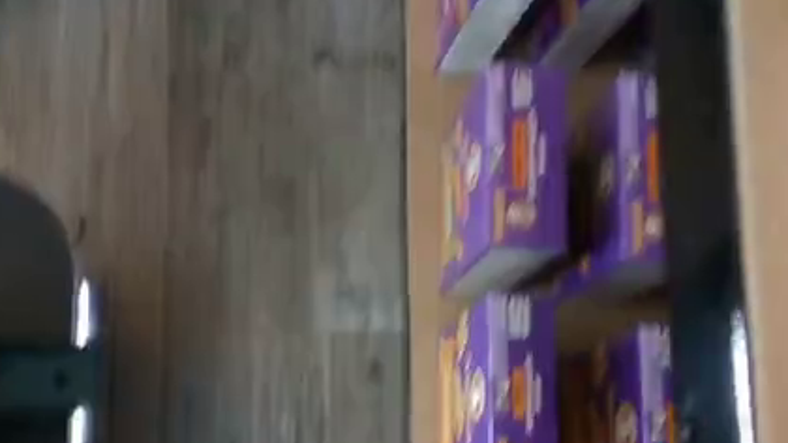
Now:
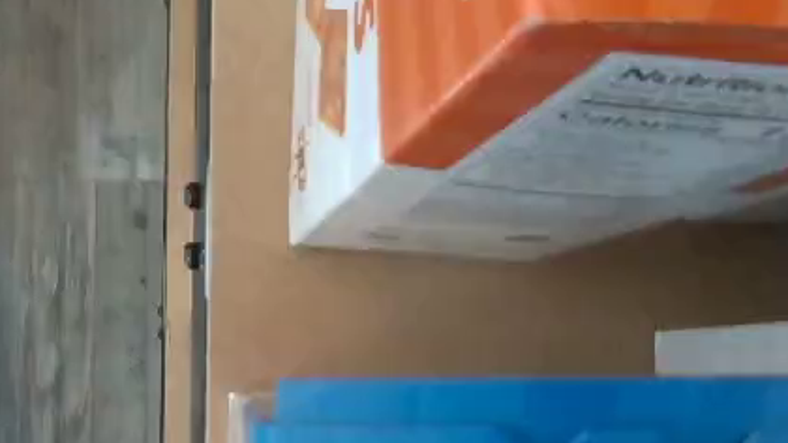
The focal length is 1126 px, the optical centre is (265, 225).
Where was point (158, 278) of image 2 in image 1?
[397, 434]
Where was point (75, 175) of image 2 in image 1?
[311, 327]
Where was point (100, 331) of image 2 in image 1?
out of view
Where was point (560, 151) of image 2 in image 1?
out of view
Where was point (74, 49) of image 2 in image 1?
[307, 202]
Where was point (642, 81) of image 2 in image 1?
out of view
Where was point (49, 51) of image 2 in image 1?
[284, 204]
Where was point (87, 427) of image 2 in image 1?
out of view
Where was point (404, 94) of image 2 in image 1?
out of view
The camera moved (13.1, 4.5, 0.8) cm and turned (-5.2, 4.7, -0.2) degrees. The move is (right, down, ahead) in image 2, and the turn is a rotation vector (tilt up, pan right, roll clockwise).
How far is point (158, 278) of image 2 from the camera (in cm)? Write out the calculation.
Same point in image 1: (397, 434)
Lens distortion: small
Without the rotation = (397, 434) rotated by (5.2, -4.7, 0.2) degrees = (302, 329)
Parallax in x = 302 − 158 = 144 px
Pixels from centre = 302 − 265 = 37 px
Depth = (focal length × move right − pixels from centre × move ahead) ÷ parallax = (1126 × 13.1 − 37 × 0.8) ÷ 144 = (14750.6 − 29.6) ÷ 144 = 14721 ÷ 144 = 102.2 cm
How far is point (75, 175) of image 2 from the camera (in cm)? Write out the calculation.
Same point in image 1: (311, 327)
Lens distortion: small
Without the rotation = (311, 327) rotated by (5.2, -4.7, 0.2) degrees = (218, 224)
Parallax in x = 218 − 75 = 143 px
Pixels from centre = 218 − 265 = -47 px
Depth = (focal length × move right − pixels from centre × move ahead) ÷ parallax = (1126 × 13.1 − (-47) × 0.8) ÷ 143 = (14750.6 − (-37.6)) ÷ 143 = 14788.2 ÷ 143 = 103.4 cm
